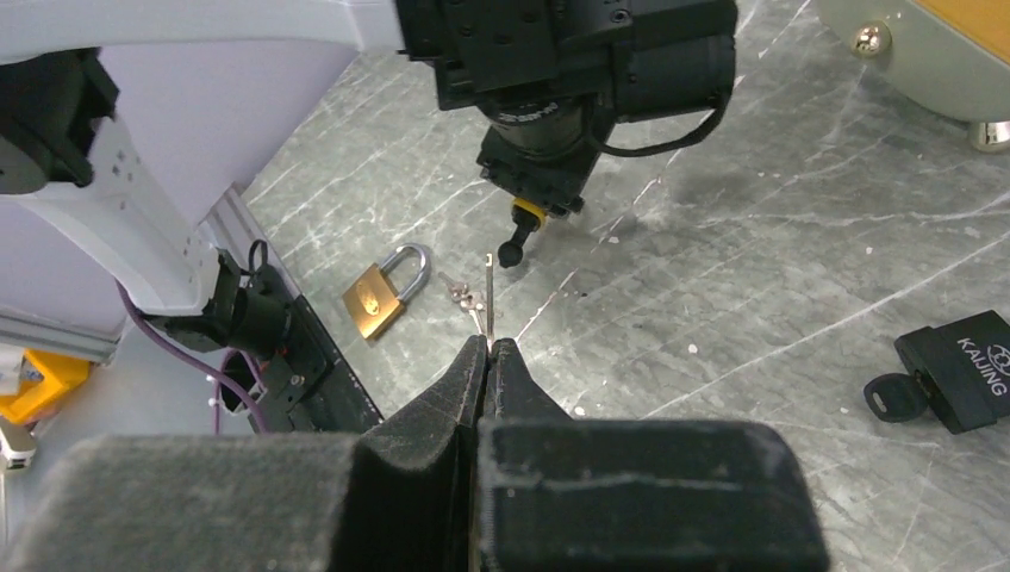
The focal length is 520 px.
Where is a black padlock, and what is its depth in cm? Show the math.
Position in the image: (955, 354)
Edges: (928, 328), (955, 433)
Span in pixels = √((955 − 928)² + (433 − 328)²) = 108 px
True span ≈ 5.7 cm
Depth = focal length × true span ÷ span in pixels = 520 × 5.7 ÷ 108 = 27.4 cm
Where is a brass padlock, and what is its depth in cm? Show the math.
Position in the image: (373, 300)
Edges: (355, 321), (426, 249)
Span in pixels = √((426 − 355)² + (321 − 249)²) = 101 px
True span ≈ 10.2 cm
Depth = focal length × true span ÷ span in pixels = 520 × 10.2 ÷ 101 = 52.5 cm
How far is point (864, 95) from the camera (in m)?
0.379
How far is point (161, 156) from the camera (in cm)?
67.4
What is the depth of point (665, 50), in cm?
22.6
